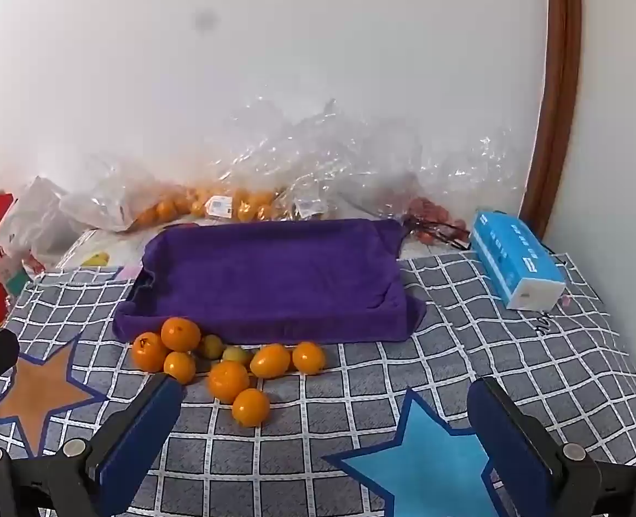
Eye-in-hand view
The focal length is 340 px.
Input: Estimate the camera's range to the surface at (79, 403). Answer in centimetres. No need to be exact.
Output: Approx. 27 cm
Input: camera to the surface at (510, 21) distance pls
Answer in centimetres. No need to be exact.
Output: Approx. 46 cm
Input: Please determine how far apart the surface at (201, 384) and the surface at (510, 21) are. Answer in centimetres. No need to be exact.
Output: Approx. 79 cm
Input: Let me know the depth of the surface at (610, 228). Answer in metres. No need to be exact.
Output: Approx. 0.42 m
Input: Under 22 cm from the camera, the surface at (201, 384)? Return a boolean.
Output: False
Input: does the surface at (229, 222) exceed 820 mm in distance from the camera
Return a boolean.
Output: False
